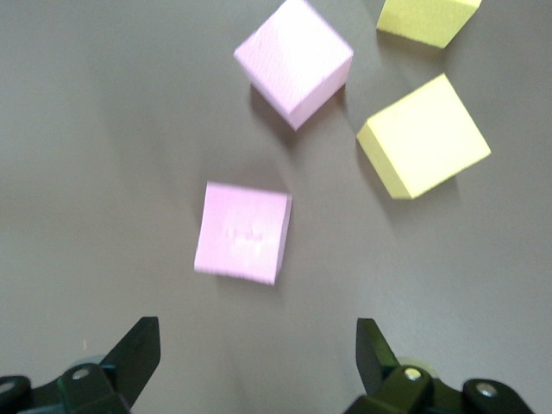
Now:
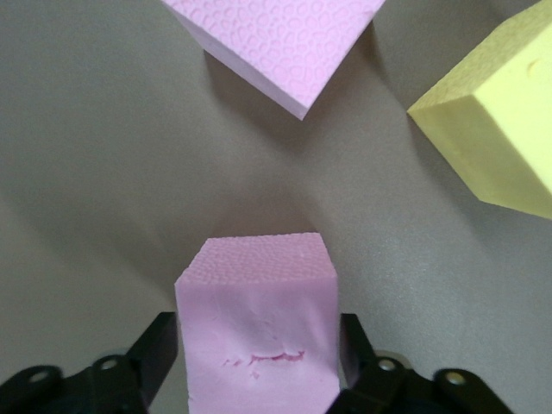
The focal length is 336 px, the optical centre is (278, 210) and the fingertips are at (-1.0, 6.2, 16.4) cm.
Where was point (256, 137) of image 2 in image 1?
[269, 135]
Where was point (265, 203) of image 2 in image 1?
[265, 171]
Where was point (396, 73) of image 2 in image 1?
[354, 114]
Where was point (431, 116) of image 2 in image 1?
[362, 137]
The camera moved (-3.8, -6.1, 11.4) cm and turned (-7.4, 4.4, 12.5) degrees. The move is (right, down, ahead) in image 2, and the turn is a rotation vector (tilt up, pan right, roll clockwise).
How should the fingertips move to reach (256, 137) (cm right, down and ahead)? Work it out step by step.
Same point in image 1: (269, 135)
Lens distortion: small
Corrected for the turn = (269, 135) rotated by (7.4, -4.4, -12.5) degrees = (221, 94)
Shift in y = 94 - 137 = -43 px
Pixels from centre = 94 - 210 = -116 px
Depth = (focal length * move down - pixels from centre * move ahead) / shift = (336 * (-6.1) - (-116) * 11.4) / (-43) = (-2049.6 - (-1322.4)) / (-43) = -727.2 / (-43) = 16.9 cm
Right of the camera = (x - centre x) * depth / focal length = (256 - 278) * 16.9 / 336 = -1.1 cm
Down from the camera = (y - centre y) * depth / focal length = (137 - 210) * 16.9 / 336 = -3.7 cm
Offset = (right, down, depth) - fingertips = (-1.1, -3.7, 16.9) - (-1.0, 6.2, 16.4) = (-0.1, -9.9, 0.5) cm
Between the fingers? no
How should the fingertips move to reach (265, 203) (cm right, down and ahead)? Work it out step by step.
Same point in image 1: (265, 171)
Lens distortion: small
Corrected for the turn = (265, 171) rotated by (7.4, -4.4, -12.5) degrees = (225, 133)
Shift in y = 133 - 203 = -70 px
Pixels from centre = 133 - 210 = -77 px
Depth = (focal length * move down - pixels from centre * move ahead) / shift = (336 * (-6.1) - (-77) * 11.4) / (-70) = (-2049.6 - (-877.8)) / (-70) = -1171.8 / (-70) = 16.7 cm
Right of the camera = (x - centre x) * depth / focal length = (265 - 278) * 16.7 / 336 = -0.6 cm
Down from the camera = (y - centre y) * depth / focal length = (203 - 210) * 16.7 / 336 = -0.3 cm
Offset = (right, down, depth) - fingertips = (-0.6, -0.3, 16.7) - (-1.0, 6.2, 16.4) = (0.4, -6.5, 0.3) cm
Between the fingers? no
